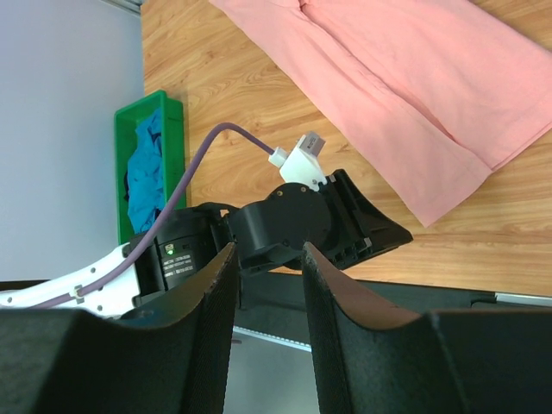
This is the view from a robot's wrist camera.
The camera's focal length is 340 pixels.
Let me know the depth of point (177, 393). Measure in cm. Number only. 6.3
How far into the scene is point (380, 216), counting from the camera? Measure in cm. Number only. 37.8
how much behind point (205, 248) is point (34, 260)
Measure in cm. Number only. 46.2
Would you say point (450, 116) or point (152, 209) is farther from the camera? point (152, 209)
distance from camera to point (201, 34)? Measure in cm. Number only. 74.9
